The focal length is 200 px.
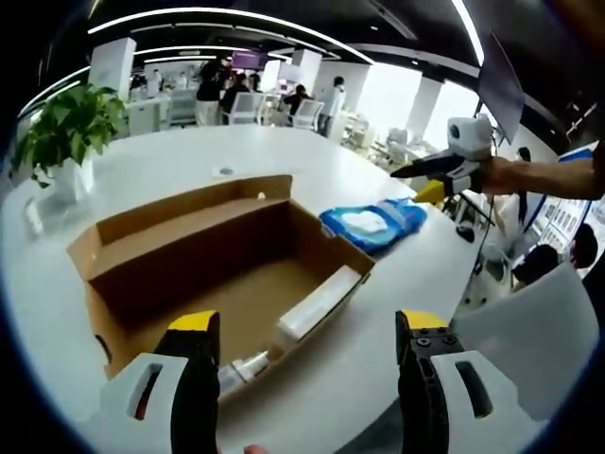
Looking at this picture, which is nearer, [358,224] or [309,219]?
[309,219]

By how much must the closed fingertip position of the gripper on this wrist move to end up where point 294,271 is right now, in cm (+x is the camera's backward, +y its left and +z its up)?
(-17.0, 2.0, -1.9)

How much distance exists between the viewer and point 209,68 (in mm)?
1767

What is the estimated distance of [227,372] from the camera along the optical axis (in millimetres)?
140

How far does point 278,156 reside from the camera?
2.197ft

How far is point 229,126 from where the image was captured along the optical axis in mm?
915

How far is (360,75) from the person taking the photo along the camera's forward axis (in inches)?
168.22

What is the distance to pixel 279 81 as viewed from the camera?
318.2 centimetres

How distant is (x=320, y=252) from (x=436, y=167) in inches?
9.62

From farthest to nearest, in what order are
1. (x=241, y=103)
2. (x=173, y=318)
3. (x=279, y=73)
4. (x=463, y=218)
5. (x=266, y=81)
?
(x=266, y=81) → (x=279, y=73) → (x=241, y=103) → (x=463, y=218) → (x=173, y=318)

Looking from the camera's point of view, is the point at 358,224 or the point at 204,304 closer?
the point at 204,304

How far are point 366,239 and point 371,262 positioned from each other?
11.7 centimetres

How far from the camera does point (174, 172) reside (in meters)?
0.44

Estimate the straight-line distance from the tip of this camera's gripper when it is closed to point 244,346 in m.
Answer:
0.13

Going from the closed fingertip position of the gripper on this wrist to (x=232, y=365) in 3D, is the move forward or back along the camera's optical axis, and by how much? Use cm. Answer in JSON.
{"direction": "forward", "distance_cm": 2.4}

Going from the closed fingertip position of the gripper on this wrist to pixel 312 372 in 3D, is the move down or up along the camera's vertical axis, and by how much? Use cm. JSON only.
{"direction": "down", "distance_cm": 11.8}

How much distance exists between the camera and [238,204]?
0.31 meters

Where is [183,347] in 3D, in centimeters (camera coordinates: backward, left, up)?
(-6.1, 5.4, -5.2)

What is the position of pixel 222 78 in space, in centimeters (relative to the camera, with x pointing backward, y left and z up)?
(-200.2, 119.2, 203.1)

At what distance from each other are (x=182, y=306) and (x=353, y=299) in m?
0.24

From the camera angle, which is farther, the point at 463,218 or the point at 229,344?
the point at 463,218

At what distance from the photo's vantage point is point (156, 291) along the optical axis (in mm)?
175

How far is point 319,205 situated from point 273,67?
5.00 meters

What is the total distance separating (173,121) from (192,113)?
325 millimetres

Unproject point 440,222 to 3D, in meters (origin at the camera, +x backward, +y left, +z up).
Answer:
(-0.600, -0.467, 0.011)

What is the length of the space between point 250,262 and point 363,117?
4.87m

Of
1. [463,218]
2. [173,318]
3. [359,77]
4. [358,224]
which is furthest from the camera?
[359,77]
